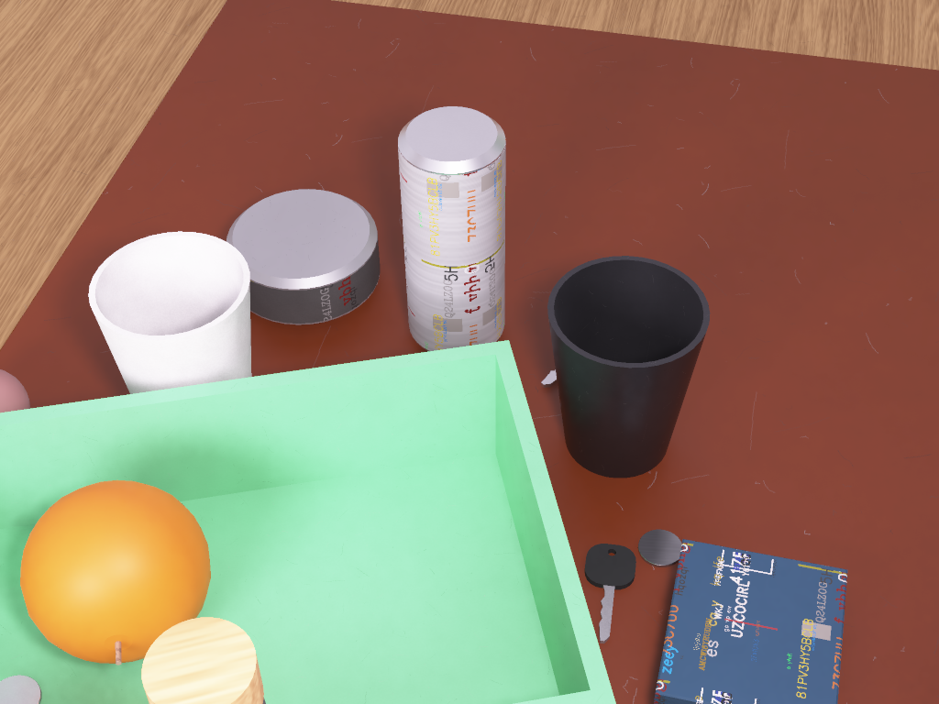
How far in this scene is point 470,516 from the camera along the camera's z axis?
2.273 feet

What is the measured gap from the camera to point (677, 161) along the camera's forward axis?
0.891 metres

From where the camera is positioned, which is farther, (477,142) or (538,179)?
(538,179)

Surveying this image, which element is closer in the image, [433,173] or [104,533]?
[104,533]

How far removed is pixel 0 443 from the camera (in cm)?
65.0

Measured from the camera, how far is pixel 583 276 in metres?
0.689

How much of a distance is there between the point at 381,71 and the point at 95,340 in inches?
11.66

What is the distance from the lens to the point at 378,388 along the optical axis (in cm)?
67.1

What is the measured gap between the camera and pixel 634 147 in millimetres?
903

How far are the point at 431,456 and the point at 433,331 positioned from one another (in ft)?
0.254

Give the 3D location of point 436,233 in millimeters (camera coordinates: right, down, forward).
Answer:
(-16, -59, 706)

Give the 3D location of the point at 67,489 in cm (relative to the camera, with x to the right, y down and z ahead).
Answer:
(-19.3, 6.6, 68.0)

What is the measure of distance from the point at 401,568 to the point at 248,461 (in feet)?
0.302

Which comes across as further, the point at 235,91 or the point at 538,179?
the point at 235,91

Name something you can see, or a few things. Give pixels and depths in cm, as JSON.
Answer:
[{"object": "cup", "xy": [624, 327], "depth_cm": 71.5}]

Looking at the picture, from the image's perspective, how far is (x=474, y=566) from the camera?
67.2cm

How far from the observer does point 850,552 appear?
0.678 m

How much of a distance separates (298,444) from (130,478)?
82 millimetres
